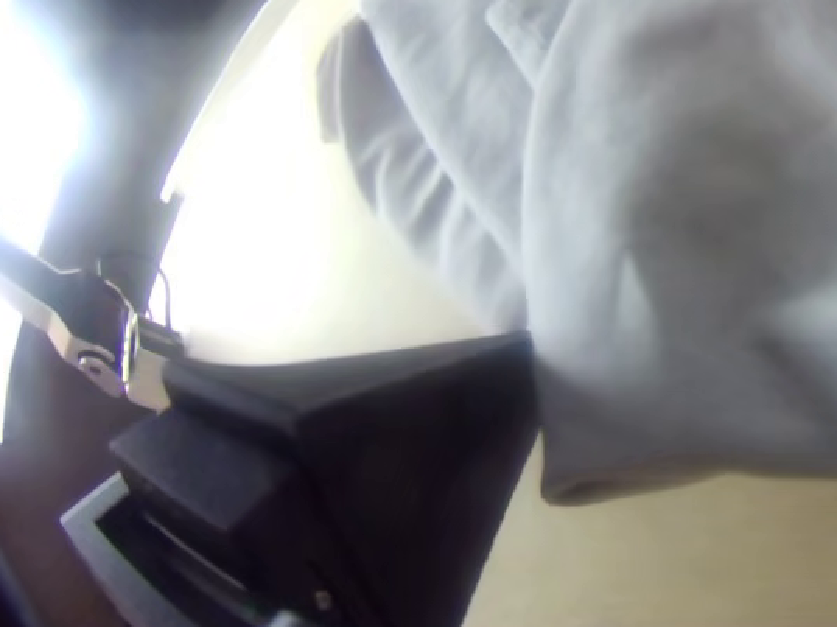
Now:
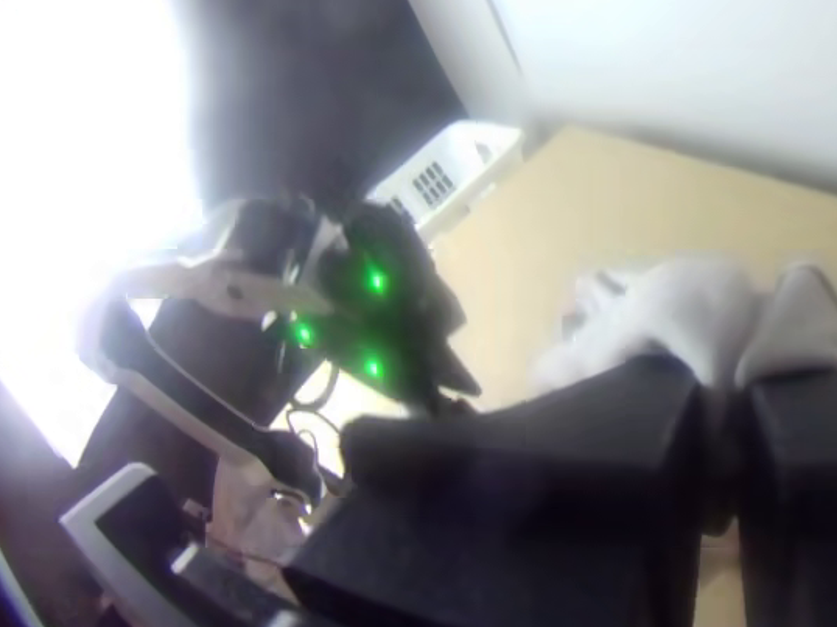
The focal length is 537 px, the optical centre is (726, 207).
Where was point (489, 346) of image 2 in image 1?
[297, 85]
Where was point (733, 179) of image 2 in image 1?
out of view
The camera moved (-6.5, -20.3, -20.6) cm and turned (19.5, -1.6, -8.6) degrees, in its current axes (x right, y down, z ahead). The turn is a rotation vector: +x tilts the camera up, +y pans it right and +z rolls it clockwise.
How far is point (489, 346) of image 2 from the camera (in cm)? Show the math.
Match in image 1: (297, 85)
Lens distortion: too large to triangulate
Depth by eye: about 58.5 cm
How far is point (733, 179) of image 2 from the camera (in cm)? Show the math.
Match in image 1: out of view, so can't triangulate
Depth by eye: about 70.5 cm
